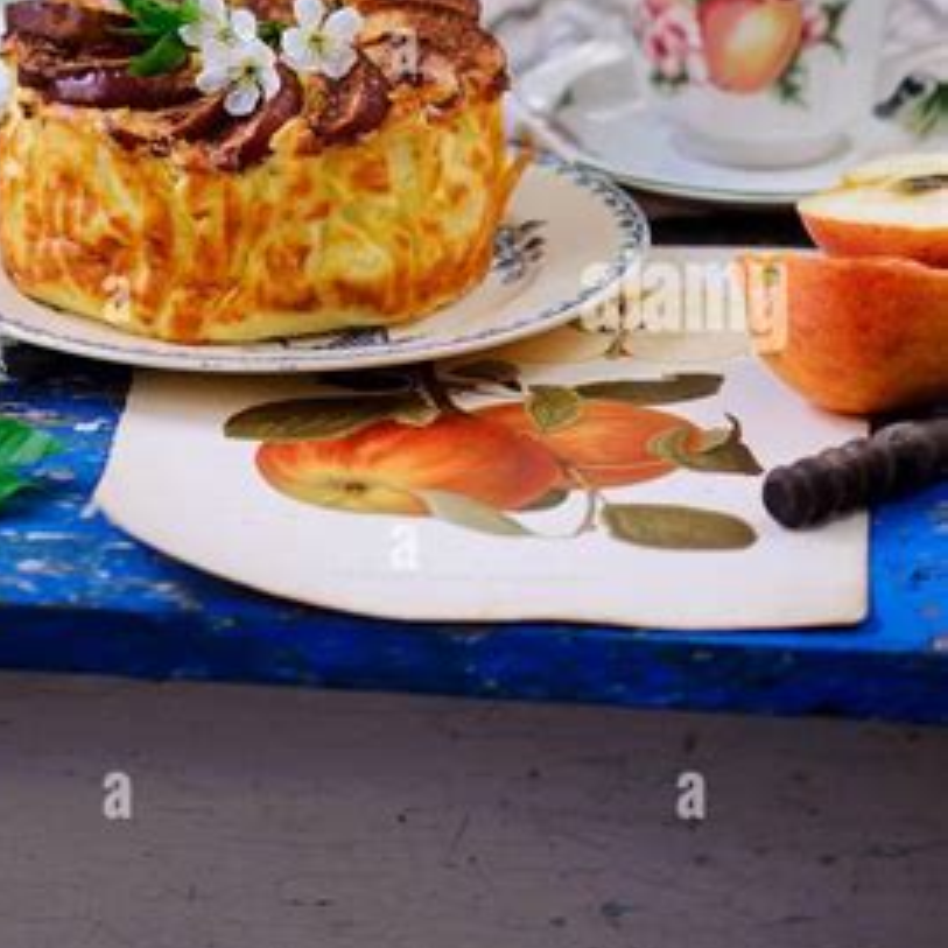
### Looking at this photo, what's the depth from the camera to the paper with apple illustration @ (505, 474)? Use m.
1.273 meters

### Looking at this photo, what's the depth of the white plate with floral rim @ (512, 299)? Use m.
1.335 meters

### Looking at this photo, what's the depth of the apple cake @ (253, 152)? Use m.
1.295 meters

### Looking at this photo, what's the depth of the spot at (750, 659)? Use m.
1.192 meters

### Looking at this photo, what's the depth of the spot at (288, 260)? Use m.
1.304 meters

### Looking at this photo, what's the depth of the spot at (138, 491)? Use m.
1.264 meters

